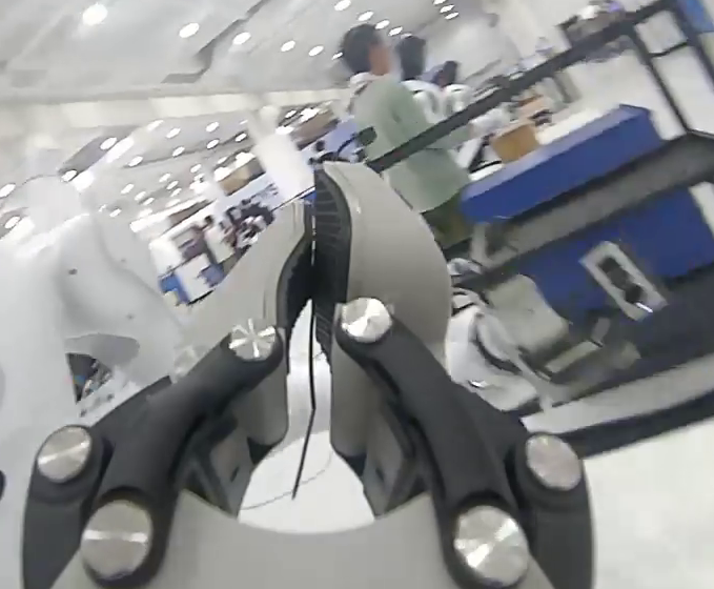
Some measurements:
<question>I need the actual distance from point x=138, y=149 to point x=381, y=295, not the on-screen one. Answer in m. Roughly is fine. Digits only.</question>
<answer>6.67</answer>
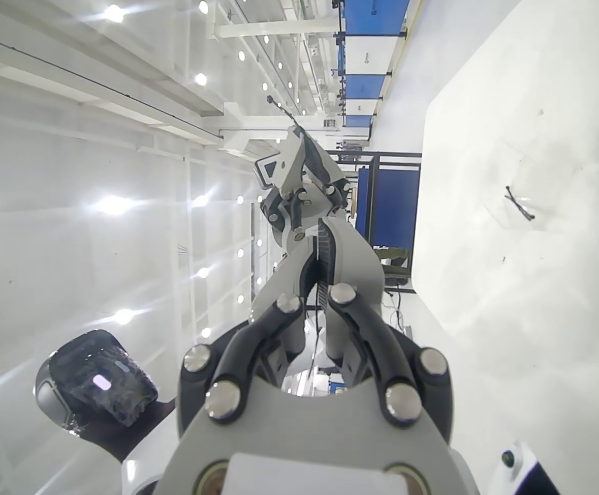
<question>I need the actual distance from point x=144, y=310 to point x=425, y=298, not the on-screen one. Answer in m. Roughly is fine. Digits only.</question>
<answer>4.16</answer>
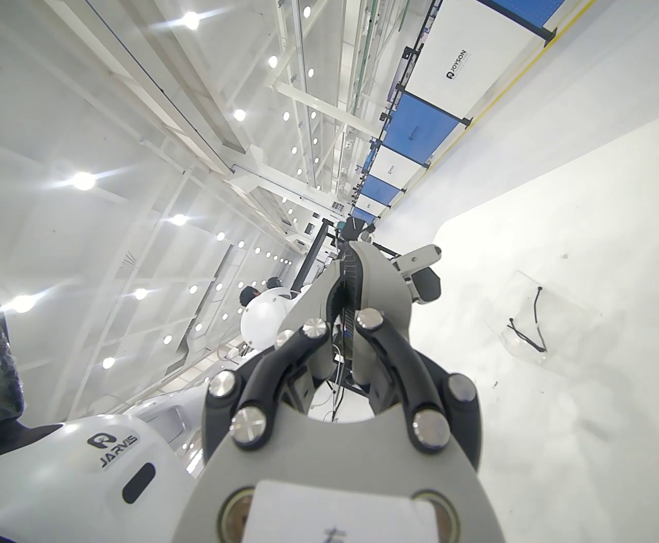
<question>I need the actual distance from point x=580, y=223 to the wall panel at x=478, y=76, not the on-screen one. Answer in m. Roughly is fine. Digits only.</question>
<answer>3.40</answer>
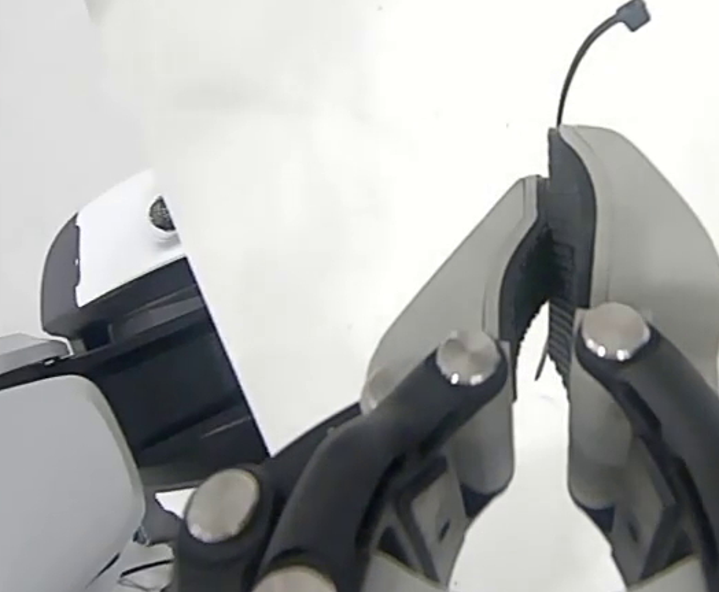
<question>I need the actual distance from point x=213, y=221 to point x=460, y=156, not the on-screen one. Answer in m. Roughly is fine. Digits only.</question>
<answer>0.17</answer>
